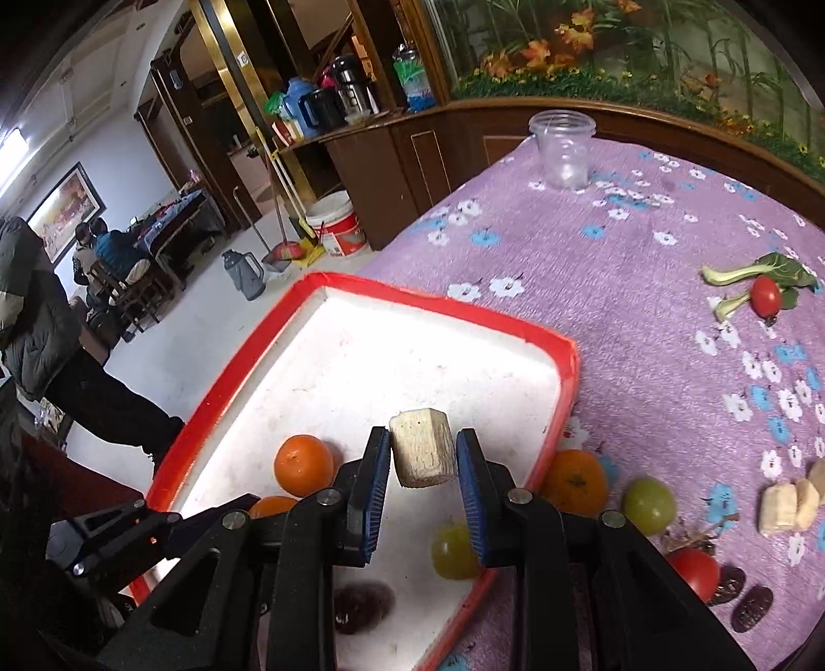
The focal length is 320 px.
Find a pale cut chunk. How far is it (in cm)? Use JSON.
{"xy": [422, 454], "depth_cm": 11.3}
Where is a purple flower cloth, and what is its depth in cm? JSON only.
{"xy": [644, 310], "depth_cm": 18.3}
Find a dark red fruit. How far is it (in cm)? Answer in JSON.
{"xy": [361, 604], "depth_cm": 10.6}
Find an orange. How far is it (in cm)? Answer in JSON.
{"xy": [574, 483], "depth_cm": 11.3}
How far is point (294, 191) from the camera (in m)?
1.69
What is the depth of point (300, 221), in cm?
188.4
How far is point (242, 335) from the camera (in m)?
1.68
